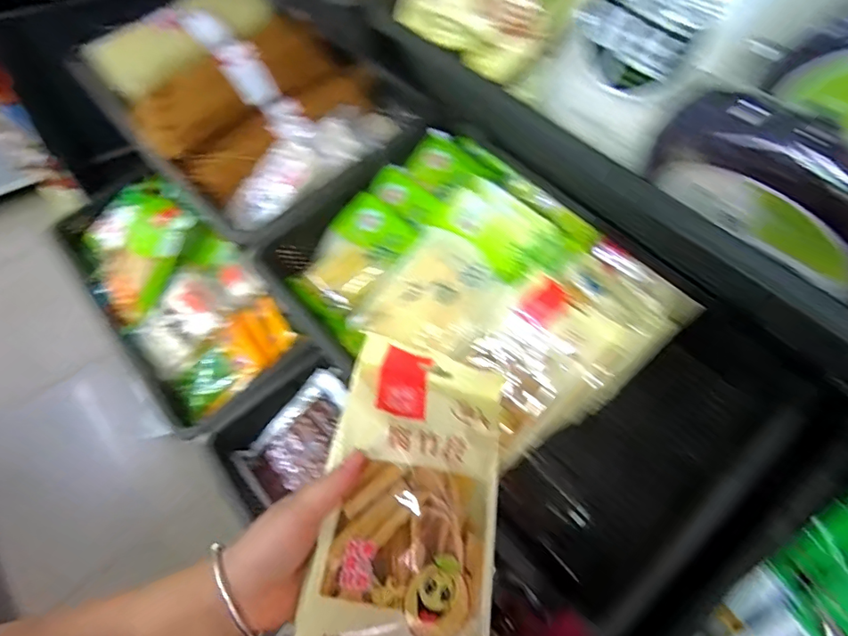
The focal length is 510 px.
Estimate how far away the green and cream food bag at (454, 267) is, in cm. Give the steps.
Opposite edges: (503, 209), (401, 341)
Actual span ≈ 21.2 cm
Span in pixels = sqrt((503 - 401)^2 + (341 - 209)^2) = 167 px
Distance from the camera = focal length * actual span / span in pixels = 510 * 21.2 / 167 = 64.7 cm
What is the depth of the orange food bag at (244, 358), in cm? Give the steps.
Opposite edges: (180, 399), (283, 314)
Actual span ≈ 22.8 cm
Span in pixels = sqrt((283 - 180)^2 + (399 - 314)^2) = 134 px
Distance from the camera = focal length * actual span / span in pixels = 510 * 22.8 / 134 = 86.8 cm
